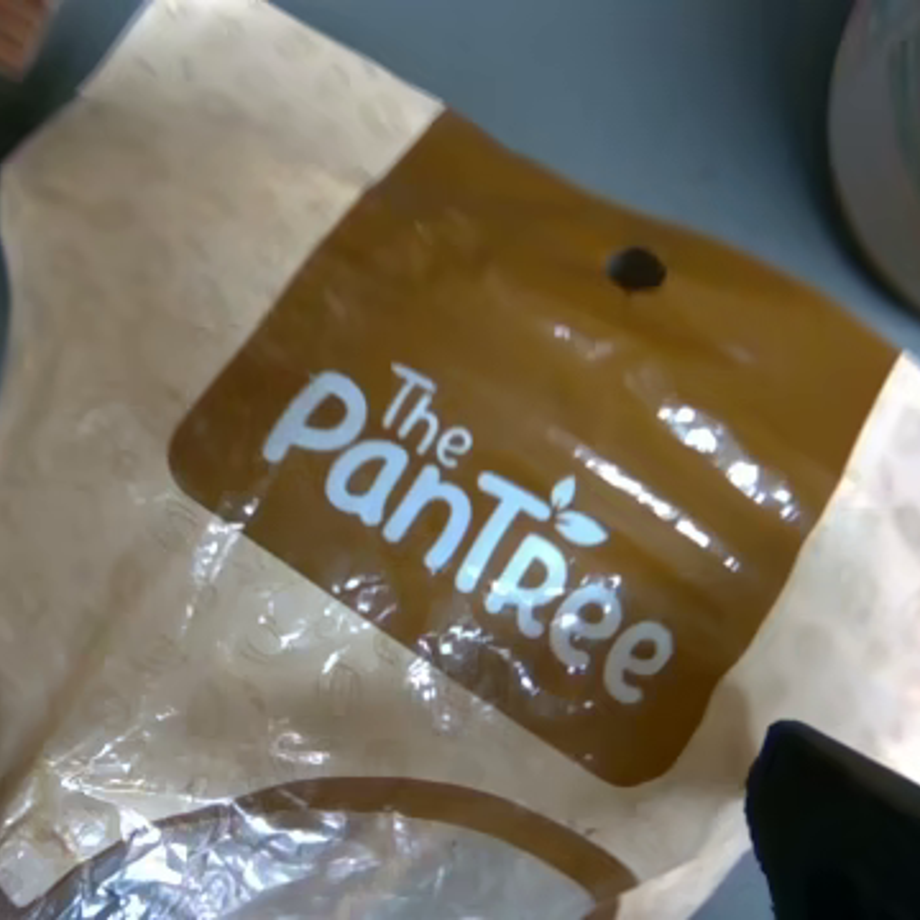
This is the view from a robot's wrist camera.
Q1. Is moving up or moving down in the wrist cam view what aims the gripper at the packet?
A1. up

Q2. Is the packet positioned to the left or right of the gripper in this frame?
A2. right

